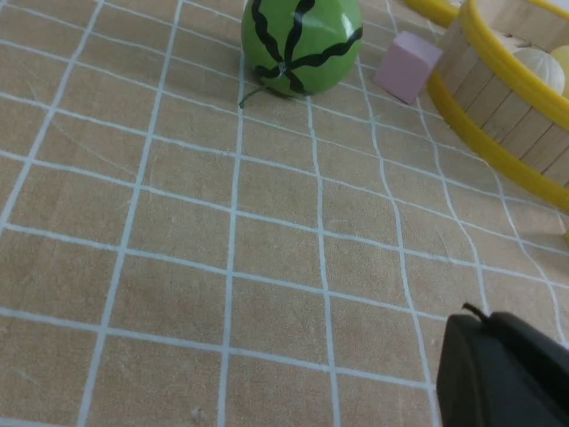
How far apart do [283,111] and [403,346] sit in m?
0.166

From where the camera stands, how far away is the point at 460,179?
36.9 centimetres

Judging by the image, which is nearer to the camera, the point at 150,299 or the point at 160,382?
the point at 160,382

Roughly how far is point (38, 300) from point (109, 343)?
3.1cm

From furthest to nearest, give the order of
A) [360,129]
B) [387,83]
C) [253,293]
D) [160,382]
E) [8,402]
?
[387,83]
[360,129]
[253,293]
[160,382]
[8,402]

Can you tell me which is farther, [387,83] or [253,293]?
[387,83]

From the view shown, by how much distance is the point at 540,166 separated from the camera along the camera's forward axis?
386 mm

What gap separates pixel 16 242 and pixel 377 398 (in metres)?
0.159

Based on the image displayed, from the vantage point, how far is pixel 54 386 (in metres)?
0.178

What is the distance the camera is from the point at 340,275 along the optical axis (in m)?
0.263

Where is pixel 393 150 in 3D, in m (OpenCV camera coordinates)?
(0.073, -0.042, 0.360)

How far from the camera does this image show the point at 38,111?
10.13 inches

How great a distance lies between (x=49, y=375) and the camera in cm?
18.0

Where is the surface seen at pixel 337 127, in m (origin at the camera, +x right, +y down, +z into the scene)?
(0.035, -0.056, 0.353)

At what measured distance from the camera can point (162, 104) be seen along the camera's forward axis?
29.7 cm

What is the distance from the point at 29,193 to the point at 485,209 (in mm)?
276

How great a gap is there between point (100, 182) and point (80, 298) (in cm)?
6.2

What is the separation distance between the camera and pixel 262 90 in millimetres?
348

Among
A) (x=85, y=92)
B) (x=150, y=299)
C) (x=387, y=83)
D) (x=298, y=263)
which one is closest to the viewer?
(x=150, y=299)

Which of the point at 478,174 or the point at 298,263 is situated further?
the point at 478,174

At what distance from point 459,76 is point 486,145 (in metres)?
0.056

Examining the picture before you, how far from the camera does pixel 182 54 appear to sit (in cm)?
33.9

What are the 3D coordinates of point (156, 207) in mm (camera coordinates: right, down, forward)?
(-59, -3, 246)
